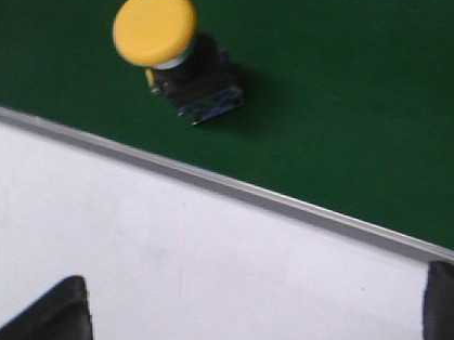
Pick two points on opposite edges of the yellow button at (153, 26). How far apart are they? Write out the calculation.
Real span ≈ 3.4 cm
Edges: (114, 26), (195, 26)
Span in the image = 195 - 114 = 81 px
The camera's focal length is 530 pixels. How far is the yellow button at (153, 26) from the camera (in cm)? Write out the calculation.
Distance from the camera = focal length × real span / span in the image = 530 × 3.4 / 81 = 22.2 cm
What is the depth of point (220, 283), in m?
0.32
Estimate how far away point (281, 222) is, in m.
0.32
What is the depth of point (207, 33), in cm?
30.0
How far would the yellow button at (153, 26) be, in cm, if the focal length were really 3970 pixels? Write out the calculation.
Distance from the camera = focal length × real span / span in the image = 3970 × 3.4 / 81 = 166.6 cm
